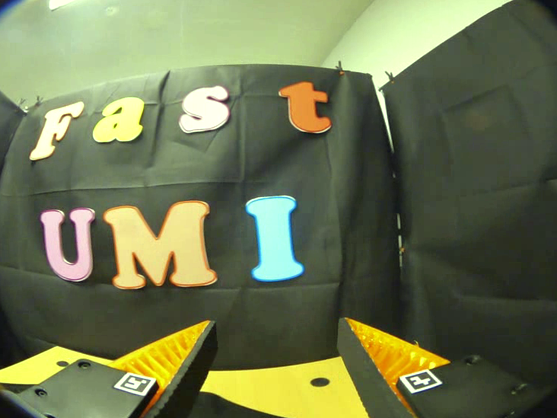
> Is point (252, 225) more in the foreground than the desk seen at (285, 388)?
No.
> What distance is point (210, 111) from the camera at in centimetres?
Roughly 83.2 cm.
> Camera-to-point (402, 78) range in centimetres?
Roughly 96.3 cm.
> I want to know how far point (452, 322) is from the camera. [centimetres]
Roughly 61.5 cm.
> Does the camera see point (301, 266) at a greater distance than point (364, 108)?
No.
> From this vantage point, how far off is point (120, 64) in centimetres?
Roughly 83.5 cm.
